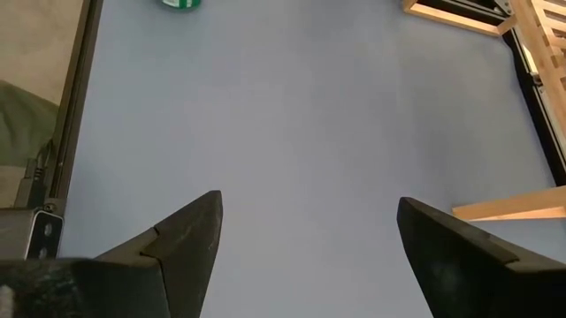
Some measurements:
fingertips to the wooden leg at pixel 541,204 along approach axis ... 6.8 inches
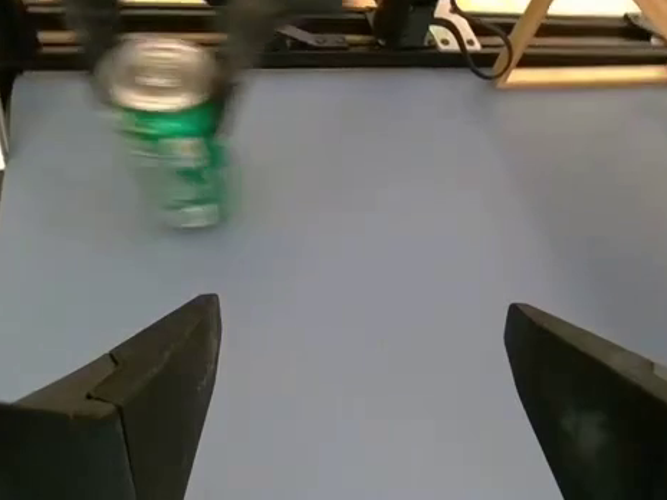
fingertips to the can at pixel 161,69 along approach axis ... 7.4 inches
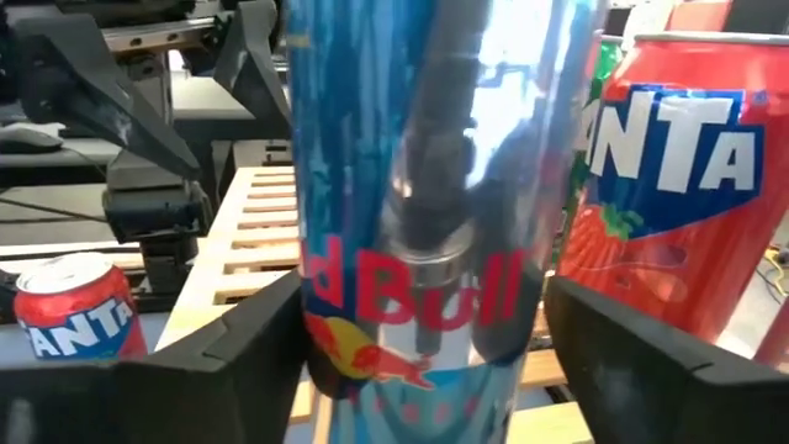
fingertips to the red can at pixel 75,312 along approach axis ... 5.4 inches
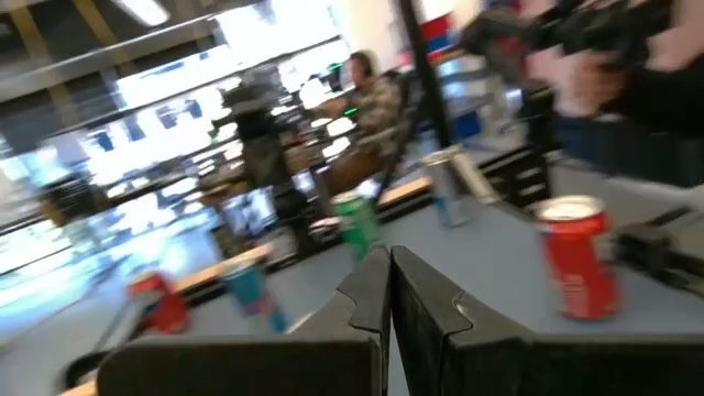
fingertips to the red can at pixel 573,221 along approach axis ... 8.7 inches
